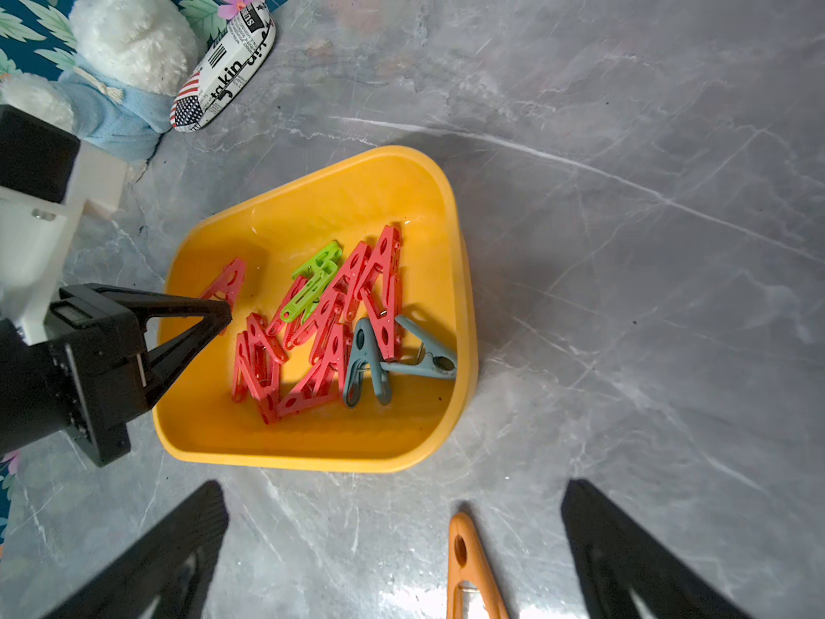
Q1. Along the approach vector, what's the offset from the TCP to the orange clothespin near (x=468, y=562), in centimetres?
A1. It's 4.6 cm.

Q2. How far does the arm still need to advance before the fingertips are even with the grey-blue clothespin near (x=438, y=364), in centimetres?
A2. 11.8 cm.

Q3. Determine the vertical component, in the gripper camera image, of the orange clothespin near (x=468, y=562)'s offset from the gripper's pointing line. I need it in centimetres.
A3. Nudge it 11.1 cm down.

Q4. Which side would I find the grey-blue clothespin near (x=438, y=364) on relative to my fingers, left or right?
A4. The grey-blue clothespin near (x=438, y=364)? right.

Q5. From the jaws, how far left or right is the orange clothespin near (x=468, y=562), in centimetres?
A5. Should be 4.5 cm to the right.

